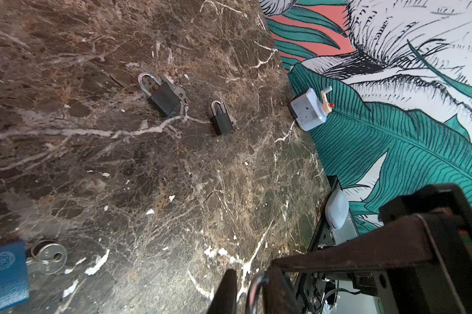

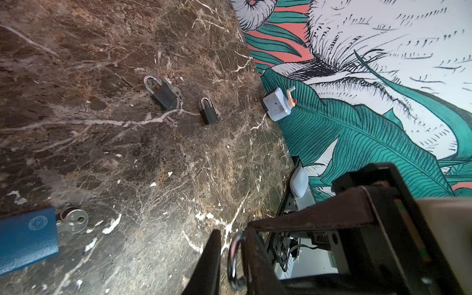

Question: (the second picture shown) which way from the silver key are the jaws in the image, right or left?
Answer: right

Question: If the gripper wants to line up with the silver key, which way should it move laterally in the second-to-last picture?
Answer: left

